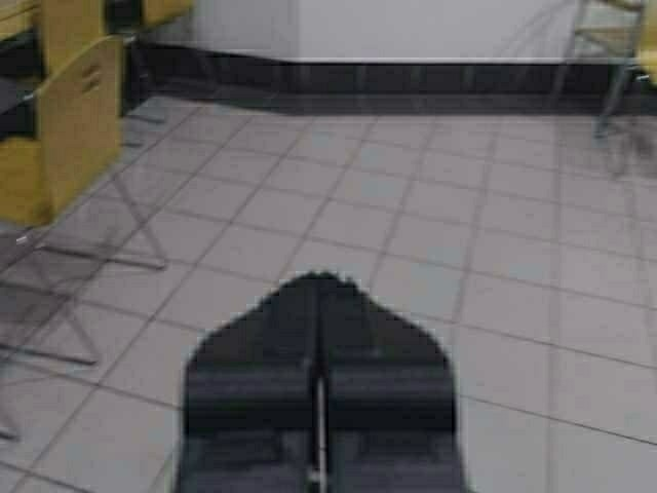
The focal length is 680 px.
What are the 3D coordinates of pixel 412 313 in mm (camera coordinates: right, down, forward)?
(234, 141, 1977)

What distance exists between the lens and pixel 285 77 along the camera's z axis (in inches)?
126.04

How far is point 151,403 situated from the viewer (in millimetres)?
1693

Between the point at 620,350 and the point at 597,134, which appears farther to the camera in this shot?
the point at 597,134

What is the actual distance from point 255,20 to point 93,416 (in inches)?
79.94

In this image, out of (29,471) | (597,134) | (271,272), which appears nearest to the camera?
(29,471)

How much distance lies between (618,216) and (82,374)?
185.8 centimetres

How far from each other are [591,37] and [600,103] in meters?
0.431

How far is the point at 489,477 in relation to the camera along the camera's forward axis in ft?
5.025

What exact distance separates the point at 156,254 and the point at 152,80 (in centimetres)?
141.6

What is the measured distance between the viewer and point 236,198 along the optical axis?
2481 millimetres

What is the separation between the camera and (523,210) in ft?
8.060

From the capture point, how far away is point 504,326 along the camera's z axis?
1.946 meters

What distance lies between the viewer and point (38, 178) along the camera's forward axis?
1.758m

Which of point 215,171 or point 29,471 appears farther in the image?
point 215,171

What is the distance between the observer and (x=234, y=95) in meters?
3.227

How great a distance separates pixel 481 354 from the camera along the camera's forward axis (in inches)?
72.76

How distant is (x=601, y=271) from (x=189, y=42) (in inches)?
82.77

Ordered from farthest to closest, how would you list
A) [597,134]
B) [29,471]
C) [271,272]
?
1. [597,134]
2. [271,272]
3. [29,471]

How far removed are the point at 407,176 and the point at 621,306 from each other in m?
0.963

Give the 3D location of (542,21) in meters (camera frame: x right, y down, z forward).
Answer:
(0.958, -1.110, 3.090)

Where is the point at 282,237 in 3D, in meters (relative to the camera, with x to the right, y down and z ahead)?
(-0.163, -0.093, 2.287)

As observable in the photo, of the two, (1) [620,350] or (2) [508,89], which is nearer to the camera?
(1) [620,350]
